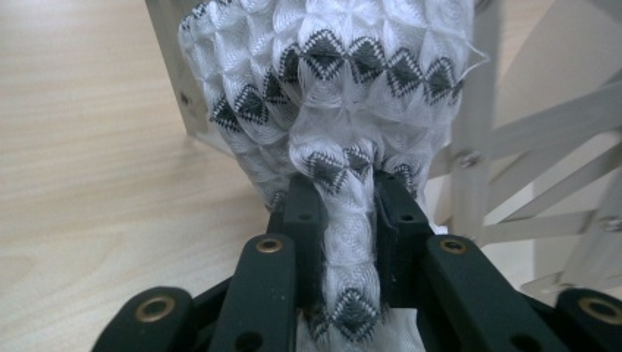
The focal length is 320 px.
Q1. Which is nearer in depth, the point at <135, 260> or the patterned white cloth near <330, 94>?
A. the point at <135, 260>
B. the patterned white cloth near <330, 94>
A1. B.

